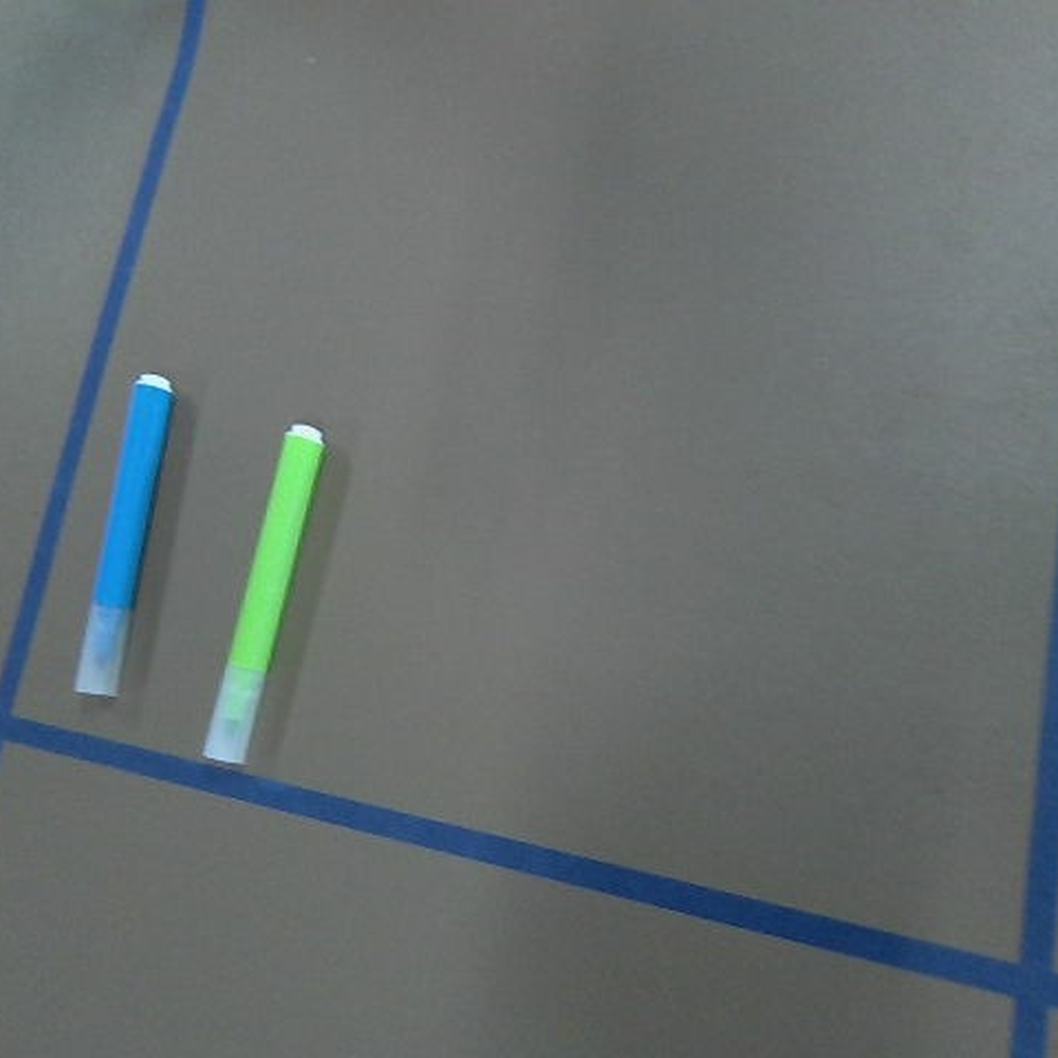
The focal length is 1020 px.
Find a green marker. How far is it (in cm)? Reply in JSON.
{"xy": [296, 474], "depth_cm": 40.1}
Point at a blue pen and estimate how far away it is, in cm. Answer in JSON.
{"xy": [148, 413], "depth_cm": 42.3}
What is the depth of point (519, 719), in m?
0.372
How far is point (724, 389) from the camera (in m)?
0.386
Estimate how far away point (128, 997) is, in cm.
37.8
